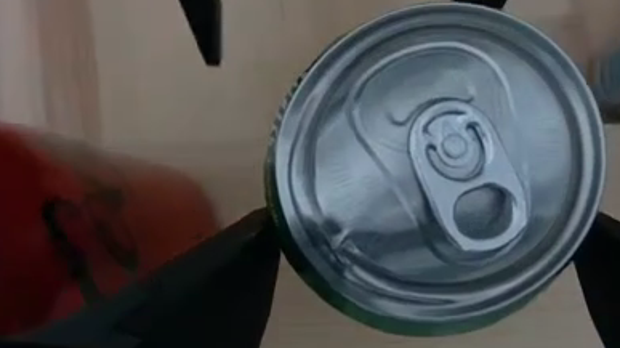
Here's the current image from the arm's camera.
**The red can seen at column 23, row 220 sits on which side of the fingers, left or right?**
Left.

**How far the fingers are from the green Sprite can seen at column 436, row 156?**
2.8 cm.

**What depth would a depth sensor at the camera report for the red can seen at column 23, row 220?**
9.3 cm.

